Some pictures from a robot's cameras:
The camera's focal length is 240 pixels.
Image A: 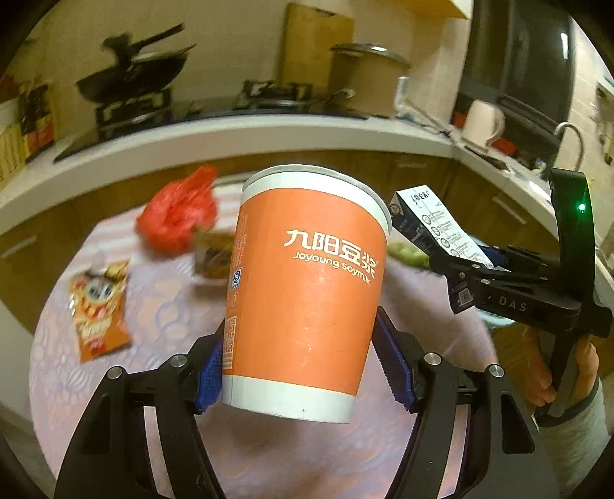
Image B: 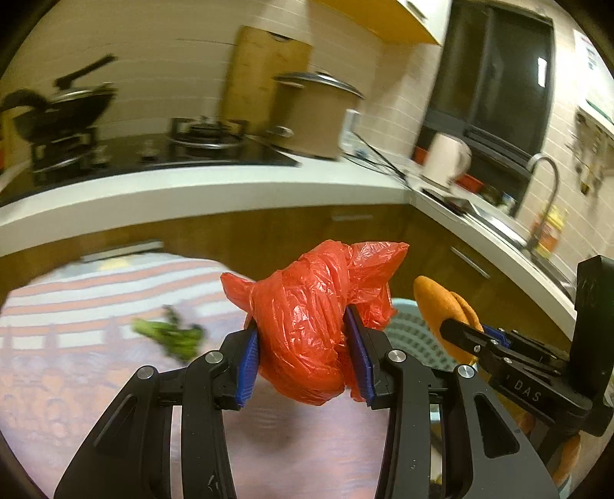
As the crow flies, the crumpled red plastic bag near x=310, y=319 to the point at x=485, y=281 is 65.2cm.
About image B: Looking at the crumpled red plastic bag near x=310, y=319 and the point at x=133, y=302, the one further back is the point at x=133, y=302.
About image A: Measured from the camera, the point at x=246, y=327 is 7.8cm away.
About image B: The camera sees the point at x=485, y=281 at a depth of 51.4cm.
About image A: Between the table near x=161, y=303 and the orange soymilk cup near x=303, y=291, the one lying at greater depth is the table.
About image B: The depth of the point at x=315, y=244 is 56.0cm.
